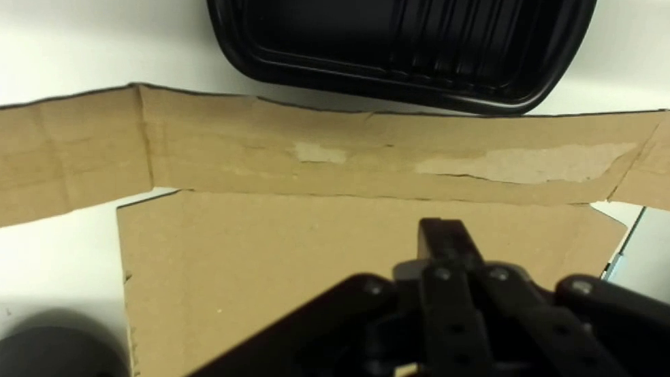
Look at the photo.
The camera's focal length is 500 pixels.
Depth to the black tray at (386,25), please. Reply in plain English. 344 mm.
